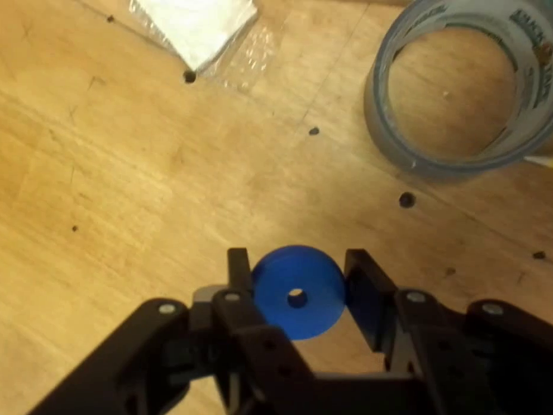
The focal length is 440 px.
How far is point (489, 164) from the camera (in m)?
0.209
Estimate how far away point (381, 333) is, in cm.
13.6
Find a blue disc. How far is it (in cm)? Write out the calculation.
Position in the image: (299, 279)
Edge pixels: (273, 250), (327, 330)
Size in pixels = sqrt((327 - 273)**2 + (330 - 250)**2) = 97 px
Actual size ~ 3.6 cm
Distance = focal length * actual size / size in pixels = 440 * 3.6 / 97 = 16.3 cm
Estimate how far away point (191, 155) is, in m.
0.293
